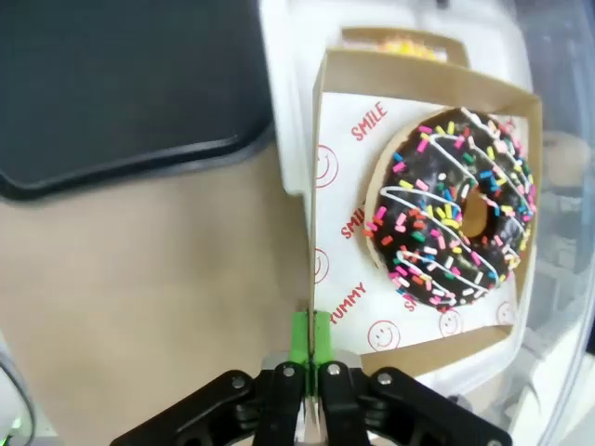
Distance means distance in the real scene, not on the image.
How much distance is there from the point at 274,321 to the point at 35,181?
0.228 metres

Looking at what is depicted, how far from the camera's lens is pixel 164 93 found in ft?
0.727

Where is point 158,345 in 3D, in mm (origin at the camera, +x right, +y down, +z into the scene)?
(-111, 93, 257)

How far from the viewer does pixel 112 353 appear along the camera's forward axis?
252 millimetres

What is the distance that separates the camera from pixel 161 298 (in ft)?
0.821

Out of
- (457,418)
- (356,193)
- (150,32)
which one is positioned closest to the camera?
(457,418)

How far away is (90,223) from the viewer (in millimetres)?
229

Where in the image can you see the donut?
[456, 218]

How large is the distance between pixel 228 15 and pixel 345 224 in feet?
0.608

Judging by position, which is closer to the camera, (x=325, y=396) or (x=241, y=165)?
(x=325, y=396)

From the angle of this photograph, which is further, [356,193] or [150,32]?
[150,32]

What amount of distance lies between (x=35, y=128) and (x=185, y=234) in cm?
15.7

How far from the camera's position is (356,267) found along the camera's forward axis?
0.533 feet

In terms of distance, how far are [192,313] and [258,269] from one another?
6.4 cm

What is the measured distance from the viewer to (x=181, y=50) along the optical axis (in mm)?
217

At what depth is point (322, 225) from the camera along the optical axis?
0.157 metres

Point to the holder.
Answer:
(337, 75)

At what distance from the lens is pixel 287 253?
0.838 ft

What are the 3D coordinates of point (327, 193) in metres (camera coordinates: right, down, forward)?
(0.016, -0.019, 0.156)
